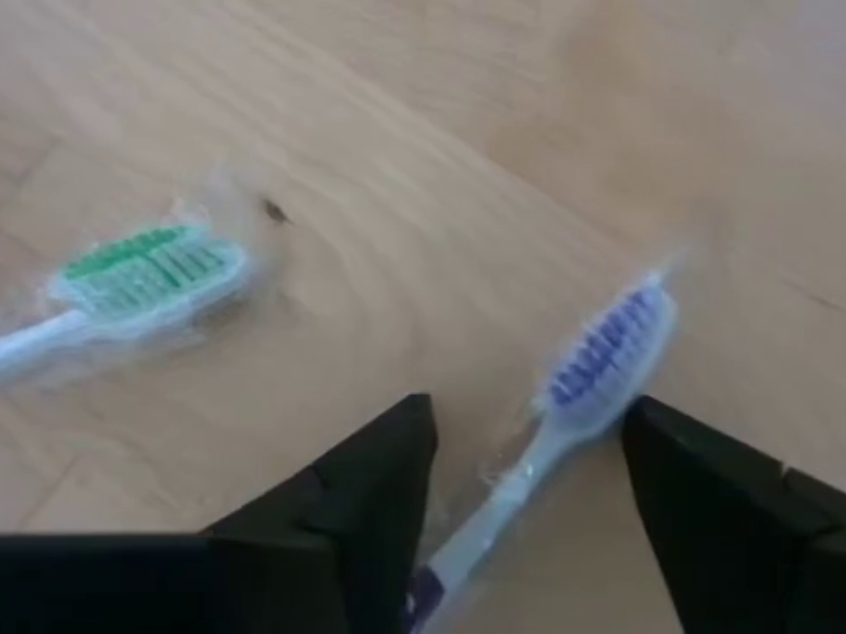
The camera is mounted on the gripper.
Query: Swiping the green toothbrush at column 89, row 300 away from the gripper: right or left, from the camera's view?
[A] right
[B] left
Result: B
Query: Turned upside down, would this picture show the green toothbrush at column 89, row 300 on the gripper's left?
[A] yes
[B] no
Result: B
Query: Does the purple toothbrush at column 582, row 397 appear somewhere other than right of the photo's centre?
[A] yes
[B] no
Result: B
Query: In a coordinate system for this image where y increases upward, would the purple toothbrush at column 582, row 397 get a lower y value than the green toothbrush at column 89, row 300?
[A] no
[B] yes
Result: B
